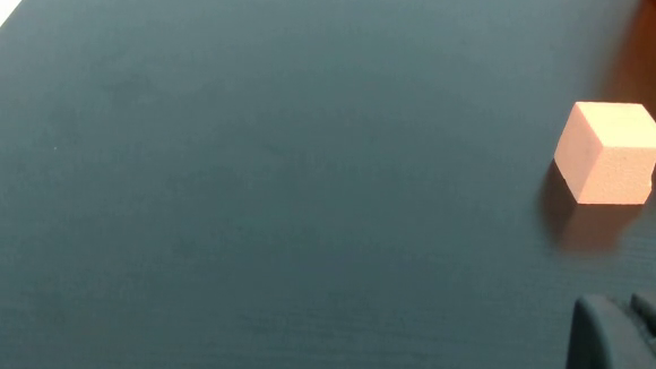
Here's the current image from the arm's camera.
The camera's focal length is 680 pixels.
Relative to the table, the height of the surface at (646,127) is 1.5 inches.
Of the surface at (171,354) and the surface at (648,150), the surface at (171,354) is lower.
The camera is 8.5 inches above the table.
